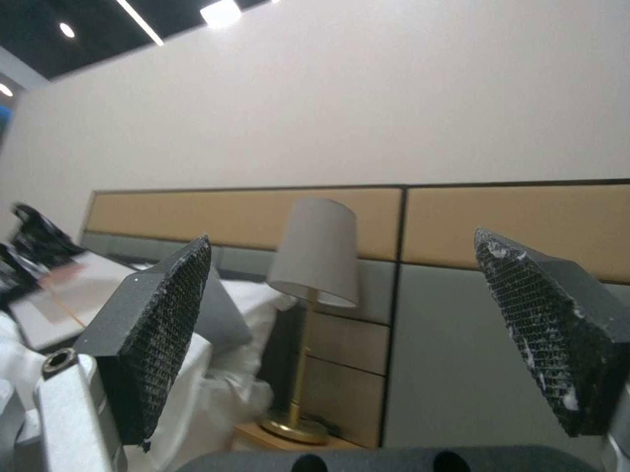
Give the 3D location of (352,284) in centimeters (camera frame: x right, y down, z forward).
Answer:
(11.5, 11.0, 102.2)

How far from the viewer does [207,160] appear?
5.608 ft

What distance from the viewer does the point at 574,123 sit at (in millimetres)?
1074

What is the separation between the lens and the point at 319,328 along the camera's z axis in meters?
1.18

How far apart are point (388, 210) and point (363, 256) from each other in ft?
0.53

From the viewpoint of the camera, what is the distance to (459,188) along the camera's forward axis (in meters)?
1.13

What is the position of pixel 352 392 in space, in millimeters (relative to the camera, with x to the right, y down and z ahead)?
(125, 395, 1087)

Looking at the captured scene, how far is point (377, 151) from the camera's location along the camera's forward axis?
1.34 m

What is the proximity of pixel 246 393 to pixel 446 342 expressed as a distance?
0.63 meters

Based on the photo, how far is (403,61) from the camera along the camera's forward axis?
55.17 inches

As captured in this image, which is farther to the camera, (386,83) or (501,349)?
(386,83)

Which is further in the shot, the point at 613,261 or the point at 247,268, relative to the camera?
the point at 247,268

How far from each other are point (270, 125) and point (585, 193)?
4.213ft

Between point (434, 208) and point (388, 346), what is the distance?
0.40 metres

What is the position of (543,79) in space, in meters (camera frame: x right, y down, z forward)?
(0.833, -0.438, 1.153)

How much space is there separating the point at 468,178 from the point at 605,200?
386 millimetres

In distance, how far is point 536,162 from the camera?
1.09 meters

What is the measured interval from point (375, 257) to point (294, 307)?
13.01 inches

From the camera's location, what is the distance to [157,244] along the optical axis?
1595mm

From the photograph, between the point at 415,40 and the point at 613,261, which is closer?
the point at 613,261

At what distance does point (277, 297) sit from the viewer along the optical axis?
1.15 meters
